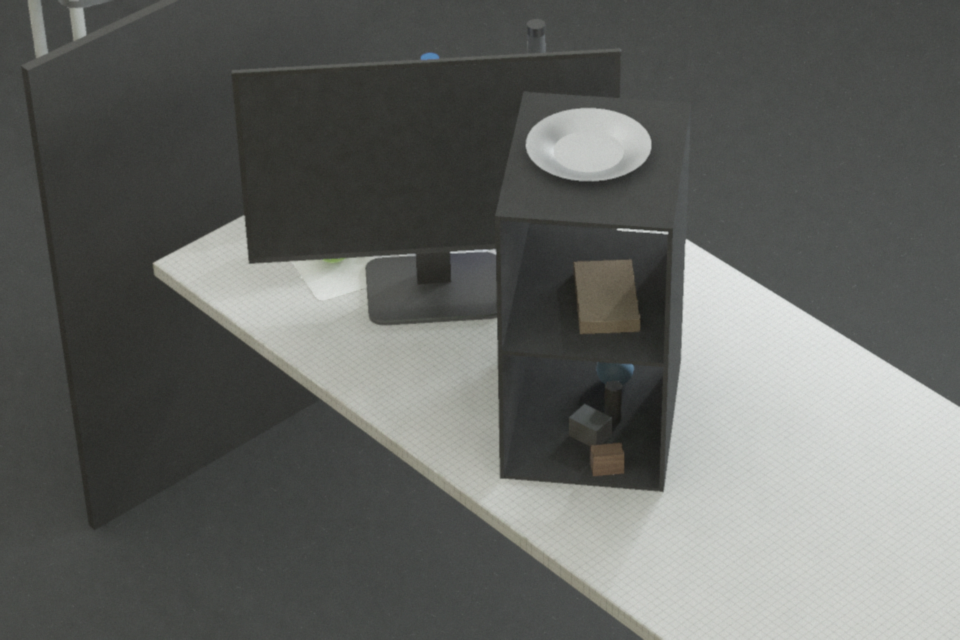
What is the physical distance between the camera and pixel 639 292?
13.109 ft

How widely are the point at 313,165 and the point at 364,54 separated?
7.246 feet

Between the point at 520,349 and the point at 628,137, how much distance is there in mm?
340

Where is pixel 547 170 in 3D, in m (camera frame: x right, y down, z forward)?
(0.094, -0.209, 3.798)

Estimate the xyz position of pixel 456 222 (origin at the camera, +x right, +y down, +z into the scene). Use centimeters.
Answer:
(-3.7, -15.5, 431.6)

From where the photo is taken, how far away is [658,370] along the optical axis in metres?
4.23

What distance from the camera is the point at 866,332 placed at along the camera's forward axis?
5.57 m

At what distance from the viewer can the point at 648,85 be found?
627.9 cm

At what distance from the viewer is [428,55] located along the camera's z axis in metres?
4.52

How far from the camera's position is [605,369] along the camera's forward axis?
13.673 ft

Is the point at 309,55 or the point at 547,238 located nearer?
the point at 547,238

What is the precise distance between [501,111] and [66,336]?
1.07m

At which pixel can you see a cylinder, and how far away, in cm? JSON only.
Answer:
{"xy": [613, 401], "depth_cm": 410.1}

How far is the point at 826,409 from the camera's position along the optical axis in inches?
163.86

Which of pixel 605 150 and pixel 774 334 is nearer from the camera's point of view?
pixel 605 150

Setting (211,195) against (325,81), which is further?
(211,195)

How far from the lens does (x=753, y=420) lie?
13.599 feet

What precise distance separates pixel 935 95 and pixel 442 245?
222.0 cm

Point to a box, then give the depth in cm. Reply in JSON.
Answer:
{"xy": [606, 297], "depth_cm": 395.2}
